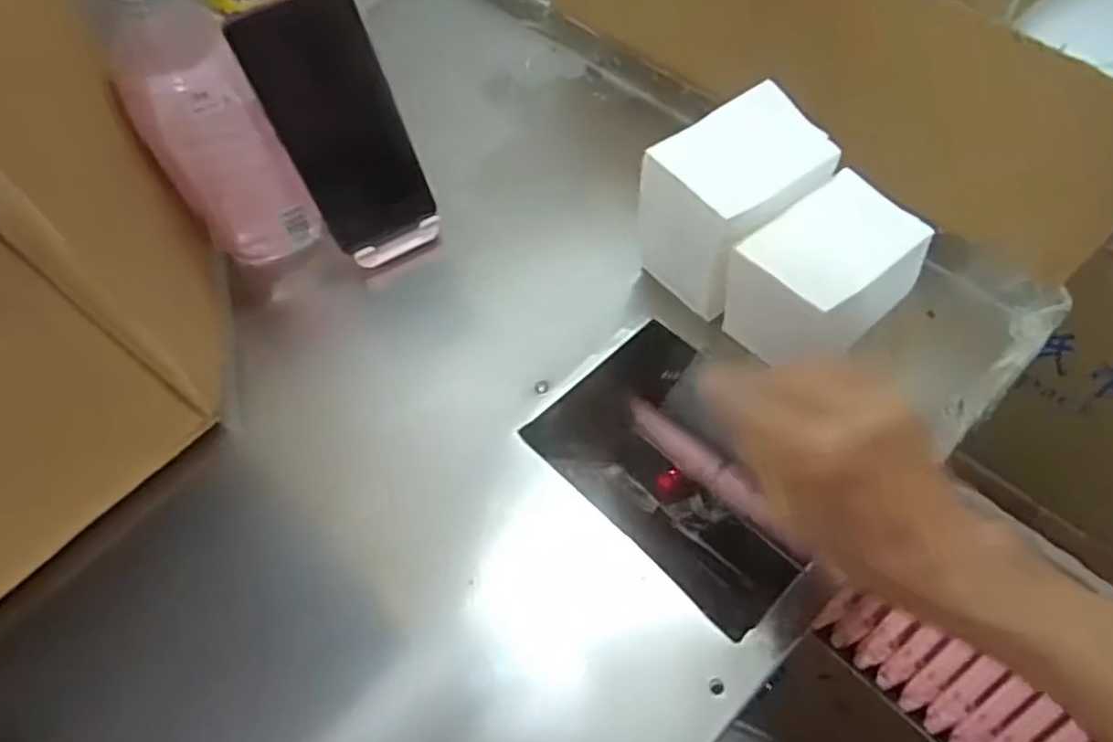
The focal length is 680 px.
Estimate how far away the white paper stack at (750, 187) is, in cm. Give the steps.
Edges: (789, 99), (648, 275)
Real size ≈ 14.6 cm
Apparent size = √((789 − 648)² + (275 − 99)²) = 226 px
Depth = focal length × real size ÷ apparent size = 680 × 14.6 ÷ 226 = 43.9 cm
